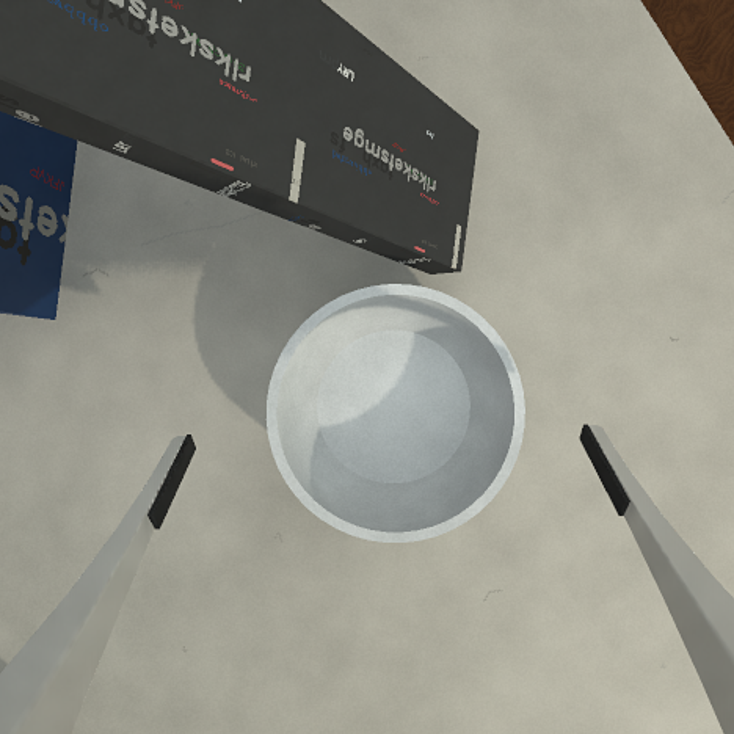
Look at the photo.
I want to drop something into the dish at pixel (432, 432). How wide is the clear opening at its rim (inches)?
2.9 inches.

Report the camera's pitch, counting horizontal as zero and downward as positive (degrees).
88 deg.

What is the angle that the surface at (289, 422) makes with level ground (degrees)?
79 deg.

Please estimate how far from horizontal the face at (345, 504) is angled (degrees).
79 deg.

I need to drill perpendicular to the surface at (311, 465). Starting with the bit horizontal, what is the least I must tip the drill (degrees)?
16 deg.

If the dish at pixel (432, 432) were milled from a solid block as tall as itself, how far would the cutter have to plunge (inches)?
1.2 inches.

